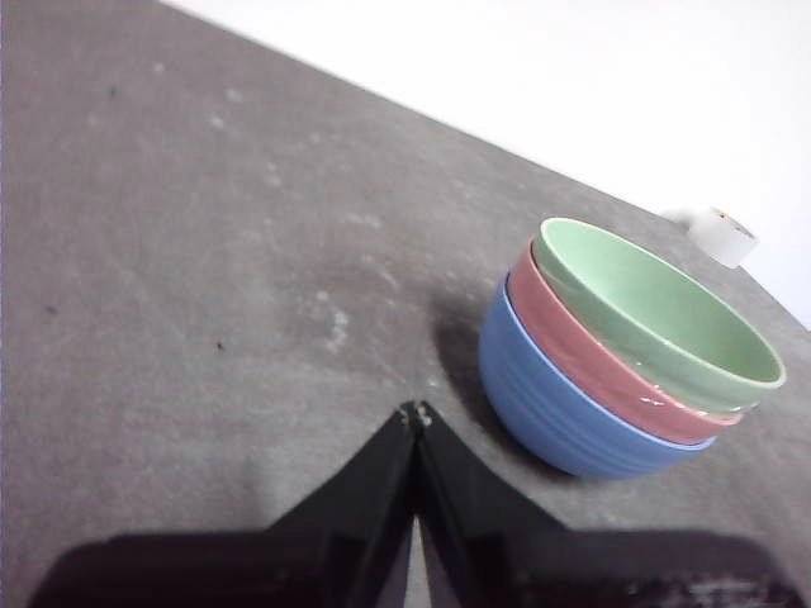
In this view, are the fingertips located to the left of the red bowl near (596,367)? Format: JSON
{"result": true}
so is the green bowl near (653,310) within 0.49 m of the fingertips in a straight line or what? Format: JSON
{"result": true}
